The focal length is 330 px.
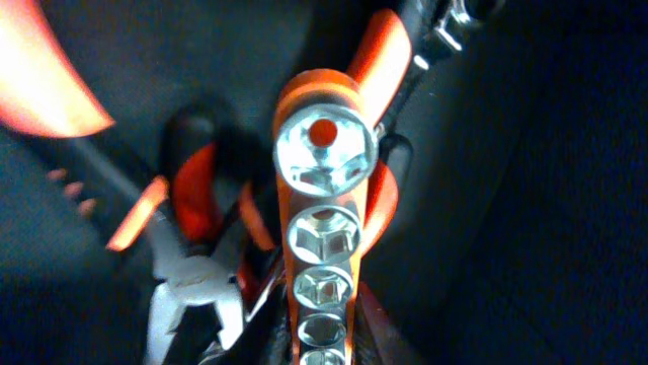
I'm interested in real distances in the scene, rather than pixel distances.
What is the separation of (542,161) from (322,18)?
83 millimetres

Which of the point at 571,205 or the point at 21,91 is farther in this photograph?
the point at 571,205

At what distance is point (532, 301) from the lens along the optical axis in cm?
10.7

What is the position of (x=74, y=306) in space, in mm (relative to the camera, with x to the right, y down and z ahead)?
(-89, 44, 115)

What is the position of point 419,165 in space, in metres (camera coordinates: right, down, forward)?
(0.033, -0.006, 0.115)

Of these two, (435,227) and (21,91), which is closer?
(21,91)

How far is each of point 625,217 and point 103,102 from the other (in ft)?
0.460

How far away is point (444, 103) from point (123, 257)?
11.8cm

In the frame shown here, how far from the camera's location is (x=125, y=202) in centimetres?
7.7

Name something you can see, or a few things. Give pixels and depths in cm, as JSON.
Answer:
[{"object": "orange socket rail", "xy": [323, 233], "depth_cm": 6.5}]

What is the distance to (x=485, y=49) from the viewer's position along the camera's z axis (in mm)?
99

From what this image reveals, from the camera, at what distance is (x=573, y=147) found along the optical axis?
9.7 centimetres

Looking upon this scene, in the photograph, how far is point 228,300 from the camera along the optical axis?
10.7 centimetres

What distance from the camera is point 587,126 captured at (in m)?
0.094

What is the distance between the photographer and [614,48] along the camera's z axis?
88mm

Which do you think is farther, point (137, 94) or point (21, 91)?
point (137, 94)

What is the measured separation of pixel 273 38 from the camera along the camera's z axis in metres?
0.087

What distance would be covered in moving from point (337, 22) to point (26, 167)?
0.095m
